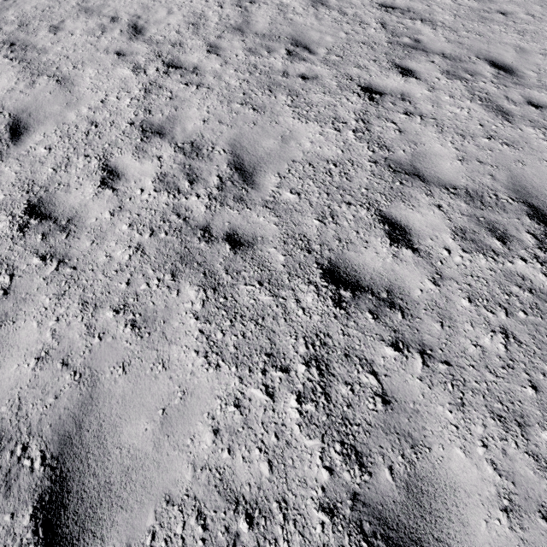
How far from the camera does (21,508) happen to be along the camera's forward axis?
2.05 m

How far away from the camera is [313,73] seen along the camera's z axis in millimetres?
5469

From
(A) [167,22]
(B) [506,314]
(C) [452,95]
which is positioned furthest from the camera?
(A) [167,22]

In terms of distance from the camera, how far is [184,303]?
295 cm

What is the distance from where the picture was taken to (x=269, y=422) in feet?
7.64

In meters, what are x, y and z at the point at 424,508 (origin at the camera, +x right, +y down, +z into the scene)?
(1.11, 1.73, 2.01)

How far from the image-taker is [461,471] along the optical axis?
212 centimetres

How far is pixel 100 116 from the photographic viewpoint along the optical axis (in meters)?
4.86

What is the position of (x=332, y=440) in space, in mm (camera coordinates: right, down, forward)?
(489, 1375, 2250)

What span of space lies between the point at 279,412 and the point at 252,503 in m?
0.64

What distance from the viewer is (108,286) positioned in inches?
121

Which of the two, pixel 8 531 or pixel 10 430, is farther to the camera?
pixel 10 430

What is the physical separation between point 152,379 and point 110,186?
2946 mm

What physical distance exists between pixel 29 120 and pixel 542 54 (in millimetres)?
10245

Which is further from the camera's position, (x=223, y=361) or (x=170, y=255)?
(x=170, y=255)

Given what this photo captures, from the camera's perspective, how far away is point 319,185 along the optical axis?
3887 millimetres

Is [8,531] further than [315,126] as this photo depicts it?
No

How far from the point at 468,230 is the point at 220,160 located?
3546 mm

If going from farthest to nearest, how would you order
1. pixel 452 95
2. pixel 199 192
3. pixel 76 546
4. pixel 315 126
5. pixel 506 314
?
pixel 452 95, pixel 315 126, pixel 199 192, pixel 506 314, pixel 76 546

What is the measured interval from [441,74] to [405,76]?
720 mm

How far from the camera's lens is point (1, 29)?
21.8ft

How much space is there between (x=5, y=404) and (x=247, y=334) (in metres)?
2.22

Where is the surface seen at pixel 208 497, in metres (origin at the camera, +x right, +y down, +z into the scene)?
(-0.49, 1.69, 2.07)
